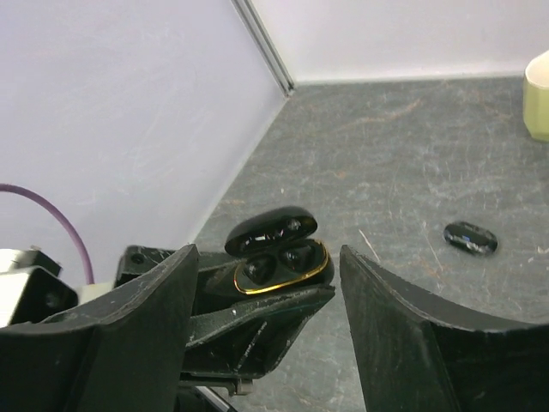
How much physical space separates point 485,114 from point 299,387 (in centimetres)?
54.0

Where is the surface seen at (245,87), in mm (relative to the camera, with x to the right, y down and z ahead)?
(-70, -309, 866)

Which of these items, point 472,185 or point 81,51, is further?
point 81,51

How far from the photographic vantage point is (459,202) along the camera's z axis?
509mm

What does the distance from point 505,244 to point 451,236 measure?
0.07 metres

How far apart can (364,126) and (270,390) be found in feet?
1.71

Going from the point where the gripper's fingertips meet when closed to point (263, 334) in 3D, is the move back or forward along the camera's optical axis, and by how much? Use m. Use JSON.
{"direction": "forward", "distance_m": 0.044}

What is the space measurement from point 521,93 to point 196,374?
66.4 cm

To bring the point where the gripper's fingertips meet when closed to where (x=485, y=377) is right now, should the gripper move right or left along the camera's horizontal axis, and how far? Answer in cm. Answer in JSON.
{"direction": "right", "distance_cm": 3.7}

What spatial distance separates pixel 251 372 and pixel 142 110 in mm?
615

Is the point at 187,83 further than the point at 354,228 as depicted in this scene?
Yes

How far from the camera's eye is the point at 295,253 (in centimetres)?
17.9

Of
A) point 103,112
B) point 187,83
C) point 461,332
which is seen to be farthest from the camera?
point 187,83

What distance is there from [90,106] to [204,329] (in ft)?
1.89

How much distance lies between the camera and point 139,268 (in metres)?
0.20

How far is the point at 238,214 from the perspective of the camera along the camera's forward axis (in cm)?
72.7

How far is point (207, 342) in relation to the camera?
0.639ft

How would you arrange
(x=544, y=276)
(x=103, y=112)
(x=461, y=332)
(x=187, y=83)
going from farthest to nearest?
(x=187, y=83) → (x=103, y=112) → (x=544, y=276) → (x=461, y=332)

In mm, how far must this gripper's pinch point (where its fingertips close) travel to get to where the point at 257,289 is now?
42

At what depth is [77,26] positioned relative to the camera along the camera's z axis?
0.57 meters

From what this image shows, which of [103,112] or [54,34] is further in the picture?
[103,112]

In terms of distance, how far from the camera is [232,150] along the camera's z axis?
2.867 feet

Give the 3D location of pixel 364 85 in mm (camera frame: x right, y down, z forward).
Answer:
(214, -282, 775)

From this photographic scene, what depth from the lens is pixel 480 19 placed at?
1.899 ft

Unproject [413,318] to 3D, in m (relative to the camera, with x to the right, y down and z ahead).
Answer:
(0.031, 0.025, 0.074)

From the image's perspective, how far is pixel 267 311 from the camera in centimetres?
17.7

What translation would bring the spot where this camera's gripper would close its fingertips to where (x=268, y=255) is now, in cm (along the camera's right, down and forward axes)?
(-0.1, 0.6, 3.7)
